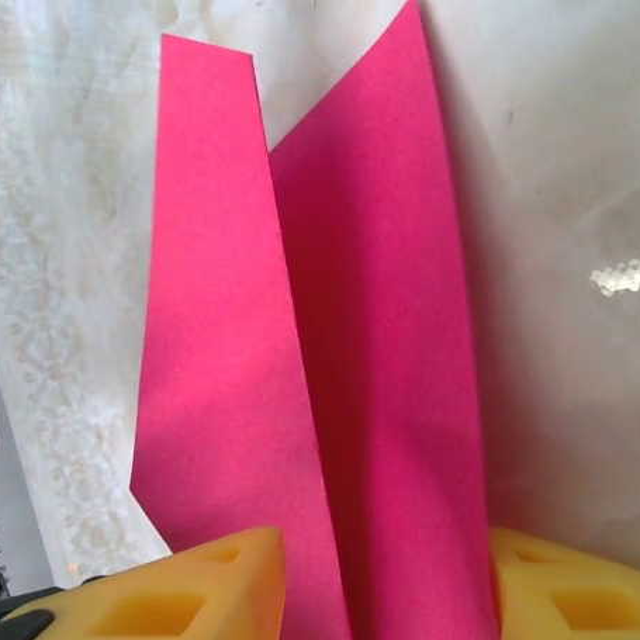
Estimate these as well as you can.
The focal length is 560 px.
How far are the gripper fingertips from the pink paper at (362, 172) in centimetres?
Answer: 6.5 centimeters.
